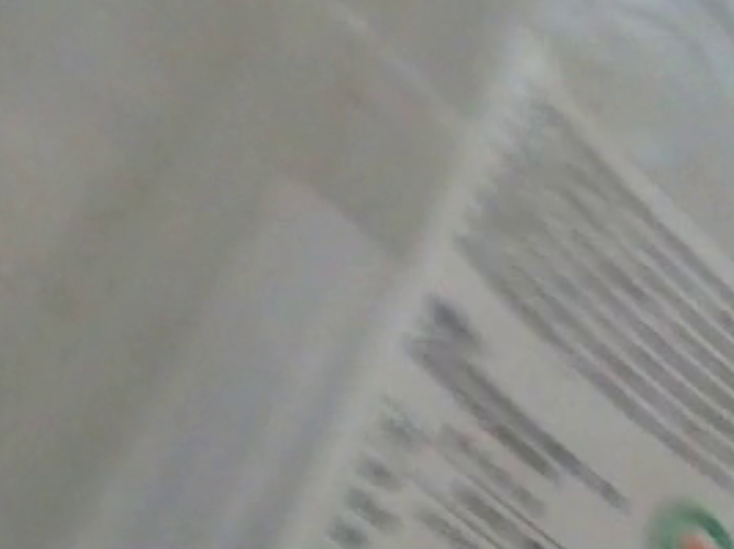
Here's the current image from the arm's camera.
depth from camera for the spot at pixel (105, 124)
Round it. Around 14 cm
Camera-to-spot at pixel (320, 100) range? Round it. Around 17 cm
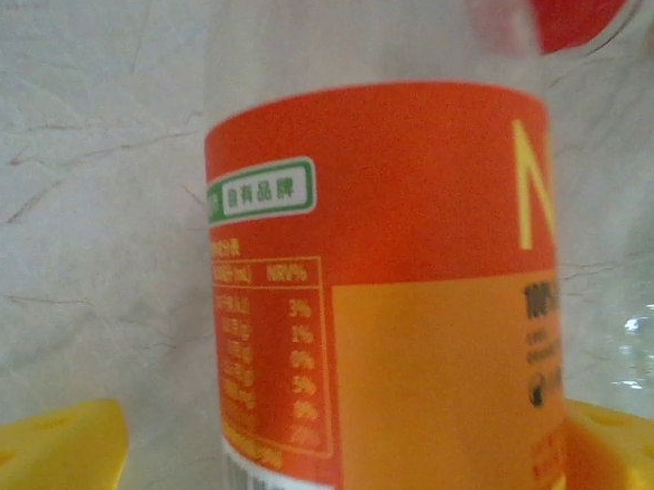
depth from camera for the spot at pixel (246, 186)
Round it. Around 6 cm
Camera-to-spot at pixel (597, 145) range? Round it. Around 13 cm
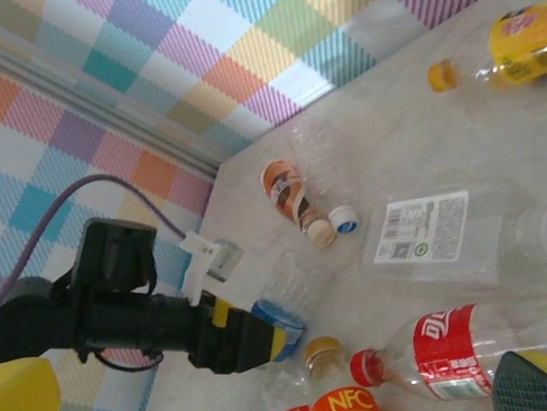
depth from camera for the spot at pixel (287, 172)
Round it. Around 61 cm
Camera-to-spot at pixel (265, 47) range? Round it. Around 67 cm
